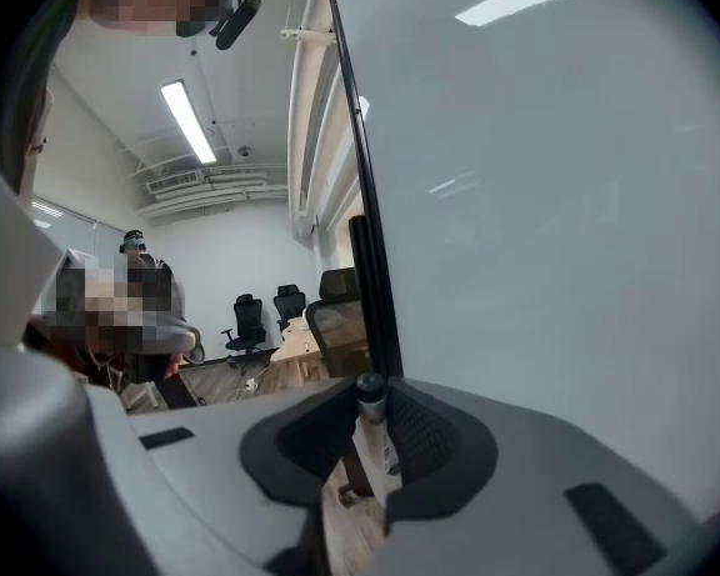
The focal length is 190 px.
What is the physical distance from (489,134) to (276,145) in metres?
2.919

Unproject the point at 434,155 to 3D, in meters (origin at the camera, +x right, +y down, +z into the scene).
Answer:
(0.045, -0.084, 0.099)

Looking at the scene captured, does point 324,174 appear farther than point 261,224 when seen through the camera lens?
No

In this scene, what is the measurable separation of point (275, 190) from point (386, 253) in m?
3.276

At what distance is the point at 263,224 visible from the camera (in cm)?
295.4

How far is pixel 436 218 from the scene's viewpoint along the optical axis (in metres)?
0.109

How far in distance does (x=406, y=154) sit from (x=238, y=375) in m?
3.232

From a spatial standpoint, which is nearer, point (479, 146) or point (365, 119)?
point (479, 146)

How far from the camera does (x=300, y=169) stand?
1344 mm

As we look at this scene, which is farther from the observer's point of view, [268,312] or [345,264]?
[268,312]

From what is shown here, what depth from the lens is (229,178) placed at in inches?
92.21

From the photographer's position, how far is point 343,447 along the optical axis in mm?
90

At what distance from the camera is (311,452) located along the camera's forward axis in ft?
0.228

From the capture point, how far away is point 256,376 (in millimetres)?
2306

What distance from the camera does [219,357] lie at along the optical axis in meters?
2.672

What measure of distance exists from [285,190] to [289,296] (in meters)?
1.702

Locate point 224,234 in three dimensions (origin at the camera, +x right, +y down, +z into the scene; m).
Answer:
(-2.253, -0.881, 2.739)
